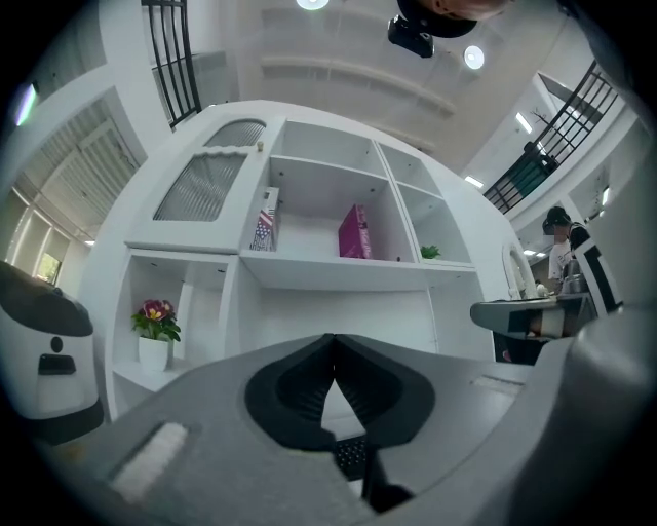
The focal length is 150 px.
**Question:** From point column 352, row 320, how far is point column 237, row 275? In cm, please.
**Answer:** 39.6 cm.

**Question:** Estimate how far from the lens point column 215, row 153 is. In cm, please.
**Answer:** 33.1 cm.

**Question:** What's the distance to point column 275, row 171 from the camera position? In cm, please.
**Answer:** 42.9 cm.

**Question:** What's the distance to point column 237, row 275 from the camera position? In cm, please.
**Answer:** 25.4 cm.

**Question:** Which is closer to the camera if you compare point column 373, row 205 and point column 201, row 266?
**Answer:** Point column 201, row 266.

**Question:** What distance separates point column 275, row 171 from point column 201, row 266? In cm, please.
**Answer:** 34.8 cm.

**Question:** For this image, determine the depth of point column 418, row 317. In cm, please.
**Answer:** 56.4 cm.

**Question:** From where this photo was taken, how far away is point column 352, row 320? In cm, please.
**Answer:** 50.9 cm.

